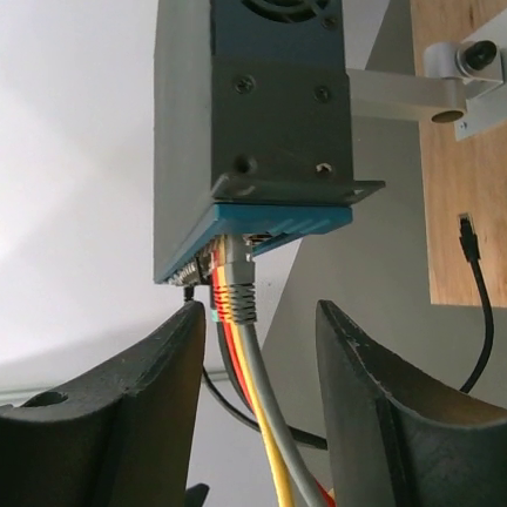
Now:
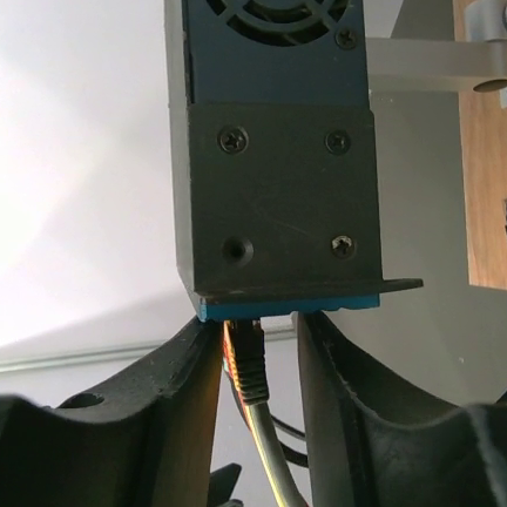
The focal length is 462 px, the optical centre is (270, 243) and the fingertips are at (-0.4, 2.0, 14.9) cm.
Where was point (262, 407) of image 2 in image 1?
[252, 331]
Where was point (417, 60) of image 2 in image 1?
[384, 89]
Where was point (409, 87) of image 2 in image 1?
[377, 114]
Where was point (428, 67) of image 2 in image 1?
[393, 96]
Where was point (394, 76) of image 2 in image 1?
[366, 102]
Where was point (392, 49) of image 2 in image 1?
[364, 79]
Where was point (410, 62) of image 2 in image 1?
[378, 91]
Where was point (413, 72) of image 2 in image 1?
[381, 99]
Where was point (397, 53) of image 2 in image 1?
[368, 82]
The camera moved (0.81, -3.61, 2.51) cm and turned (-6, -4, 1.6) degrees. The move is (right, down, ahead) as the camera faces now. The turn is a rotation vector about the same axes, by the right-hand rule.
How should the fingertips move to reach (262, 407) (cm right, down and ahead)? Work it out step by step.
In image 1: (252, 331)
Lens distortion: small
Without the rotation = (252, 331) rotated by (6, 4, -1.6) degrees = (286, 282)
Shift in y = 282 − 407 = -125 px
Pixels from centre = 282 − 243 = 39 px
Depth = (focal length × move down − pixels from centre × move ahead) / shift = (462 × (-3.61) − 39 × 2.51) / (-125) = (-1667.82 − 97.89) / (-125) = -1765.71 / (-125) = 14.1 cm
Right of the camera = (x − centre x) × depth / focal length = (262 − 270) × 14.1 / 462 = -0.2 cm
Down from the camera = (y − centre y) × depth / focal length = (407 − 243) × 14.1 / 462 = 5.0 cm
Offset = (right, down, depth) − fingertips = (-0.2, 5.0, 14.1) − (-0.4, 2.0, 14.9) = (0.2, 3.0, -0.8) cm
Is that point where the fingertips would close? maybe
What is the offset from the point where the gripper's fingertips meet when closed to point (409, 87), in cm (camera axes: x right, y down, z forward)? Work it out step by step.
In image 1: (377, 114)
Lens distortion: small
Without the rotation = (377, 114) rotated by (6, 4, -1.6) degrees = (412, 53)
Shift in y = 53 − 87 = -34 px
Pixels from centre = 53 − 243 = -190 px
Depth = (focal length × move down − pixels from centre × move ahead) / shift = (462 × (-3.61) − (-190) × 2.51) / (-34) = (-1667.82 − (-476.9)) / (-34) = -1190.92 / (-34) = 35.0 cm
Right of the camera = (x − centre x) × depth / focal length = (409 − 270) × 35.0 / 462 = 10.5 cm
Down from the camera = (y − centre y) × depth / focal length = (87 − 243) × 35.0 / 462 = -11.8 cm
Offset = (right, down, depth) − fingertips = (10.5, -11.8, 35.0) − (-0.4, 2.0, 14.9) = (10.9, -13.8, 20.1) cm
Is that point where the fingertips would close? no
